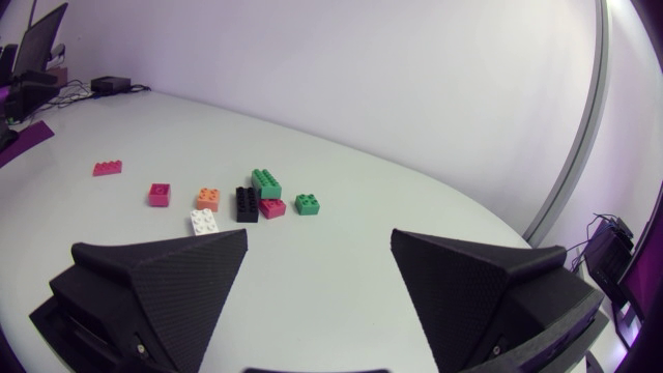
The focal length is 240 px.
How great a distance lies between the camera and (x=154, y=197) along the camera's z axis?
0.922ft

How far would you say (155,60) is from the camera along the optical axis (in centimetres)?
74.9

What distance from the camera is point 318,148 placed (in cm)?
65.2

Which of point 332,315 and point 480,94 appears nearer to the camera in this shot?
point 332,315

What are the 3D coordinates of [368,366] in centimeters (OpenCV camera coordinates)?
(4.6, 19.5, 17.8)

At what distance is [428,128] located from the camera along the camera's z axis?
2.200 ft

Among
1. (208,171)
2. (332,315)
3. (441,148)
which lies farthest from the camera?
(441,148)

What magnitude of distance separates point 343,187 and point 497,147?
573 mm

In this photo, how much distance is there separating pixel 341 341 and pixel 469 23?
81.5 centimetres

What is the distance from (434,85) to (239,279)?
0.688m

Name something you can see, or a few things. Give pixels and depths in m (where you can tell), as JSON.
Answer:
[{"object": "small red brick", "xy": [159, 194], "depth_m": 0.286}, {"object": "flat red brick", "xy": [107, 167]}, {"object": "long green brick", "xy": [266, 183], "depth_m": 0.350}, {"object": "small green brick", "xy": [308, 203], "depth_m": 0.374}]

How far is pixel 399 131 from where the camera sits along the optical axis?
694 millimetres

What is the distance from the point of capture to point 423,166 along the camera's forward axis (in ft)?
2.371

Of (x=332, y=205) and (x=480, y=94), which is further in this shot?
(x=480, y=94)

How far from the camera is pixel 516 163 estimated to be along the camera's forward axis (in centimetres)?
63.0

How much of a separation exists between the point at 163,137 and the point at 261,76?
37.8 centimetres

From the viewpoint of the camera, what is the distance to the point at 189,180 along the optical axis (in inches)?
14.43

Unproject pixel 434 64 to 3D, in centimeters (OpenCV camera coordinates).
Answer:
(33.0, -32.4, 58.7)
